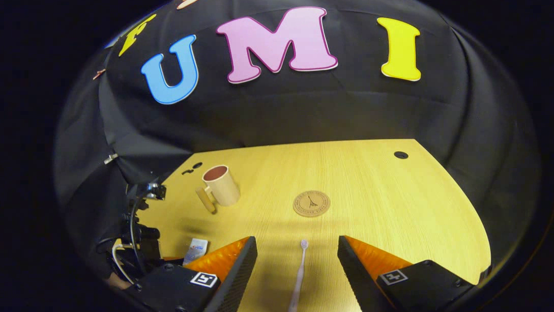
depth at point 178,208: 43 cm
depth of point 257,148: 70 cm
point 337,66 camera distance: 42 cm
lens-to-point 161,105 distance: 59 cm
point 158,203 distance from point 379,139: 90 cm
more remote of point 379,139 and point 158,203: Point 379,139
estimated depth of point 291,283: 19 cm
